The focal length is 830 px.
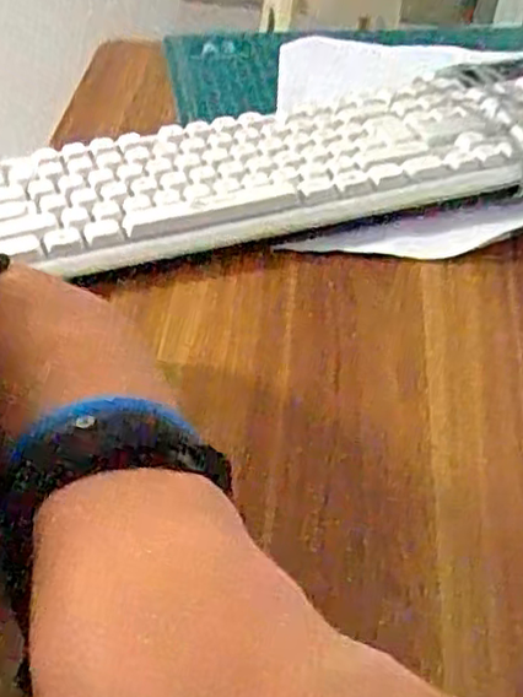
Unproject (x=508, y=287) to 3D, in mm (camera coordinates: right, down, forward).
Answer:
(146, -36, 498)

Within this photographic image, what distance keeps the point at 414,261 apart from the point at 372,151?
8.4 cm

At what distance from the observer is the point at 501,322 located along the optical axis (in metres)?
0.493

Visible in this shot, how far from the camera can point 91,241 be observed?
1.542 feet

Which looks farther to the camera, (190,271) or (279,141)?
(279,141)

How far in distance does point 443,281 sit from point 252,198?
0.408ft

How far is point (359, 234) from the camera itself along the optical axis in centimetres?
50.9

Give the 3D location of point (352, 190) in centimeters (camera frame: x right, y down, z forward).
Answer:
(5.5, -9.5, 51.2)

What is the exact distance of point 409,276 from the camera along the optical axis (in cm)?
50.1

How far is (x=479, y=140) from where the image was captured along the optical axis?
55.5 cm

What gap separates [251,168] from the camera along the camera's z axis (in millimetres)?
517

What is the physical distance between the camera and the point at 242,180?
511 millimetres

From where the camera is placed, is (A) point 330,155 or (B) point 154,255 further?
(A) point 330,155

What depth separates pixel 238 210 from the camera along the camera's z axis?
0.493 metres

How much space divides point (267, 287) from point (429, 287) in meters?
0.097

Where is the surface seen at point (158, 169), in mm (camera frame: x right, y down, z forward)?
(-64, -111, 519)

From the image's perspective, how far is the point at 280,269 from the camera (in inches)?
19.23

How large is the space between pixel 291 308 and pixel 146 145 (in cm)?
14.7

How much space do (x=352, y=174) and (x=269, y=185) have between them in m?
0.053

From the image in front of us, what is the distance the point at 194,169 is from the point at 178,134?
38 millimetres

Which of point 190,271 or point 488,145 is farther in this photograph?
point 488,145
